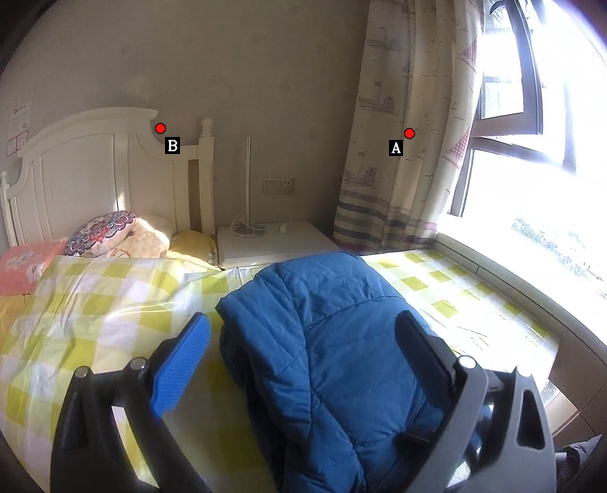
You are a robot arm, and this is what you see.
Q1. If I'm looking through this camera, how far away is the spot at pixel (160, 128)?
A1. approximately 847 mm

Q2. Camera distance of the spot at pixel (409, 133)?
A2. approximately 764 mm

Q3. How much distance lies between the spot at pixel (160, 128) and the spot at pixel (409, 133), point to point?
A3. approximately 1091 mm

